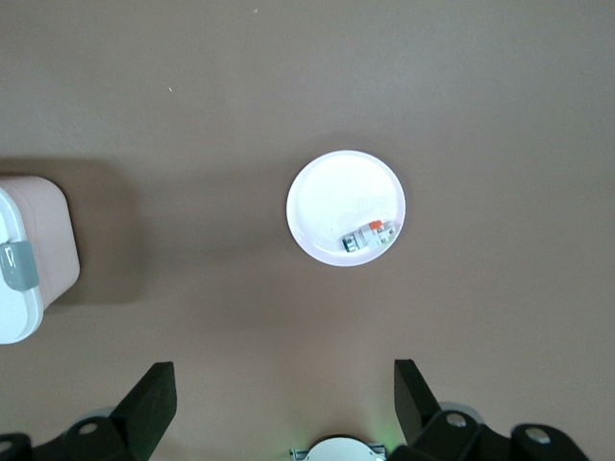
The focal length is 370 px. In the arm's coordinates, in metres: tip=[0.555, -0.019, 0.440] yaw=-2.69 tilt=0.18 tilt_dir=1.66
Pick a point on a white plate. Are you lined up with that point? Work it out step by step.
White plate: pixel (332, 198)
Going straight down, the gripper lands at: (317, 191)
Offset right in the picture ≈ 0.022 m
Offset up in the picture ≈ -0.011 m
Picture right, in the arm's axes = (cos(yaw), sin(yaw)) = (cos(-2.69), sin(-2.69)) = (-0.900, -0.436)
Picture up, in the arm's axes = (-sin(yaw), cos(yaw)) = (0.436, -0.900)
Move = offset right * picture right + offset up * picture up = 0.022 * (-0.900, -0.436) + (-0.011) * (0.436, -0.900) = (-0.025, 0.000) m
Target = tip + move = (0.555, -0.019) + (-0.025, 0.000) = (0.530, -0.019) m
Distance to move = sqrt((-0.025)^2 + 0.000^2) = 0.025 m
Lined up (within 0.02 m)? 0.025 >= 0.02, so no
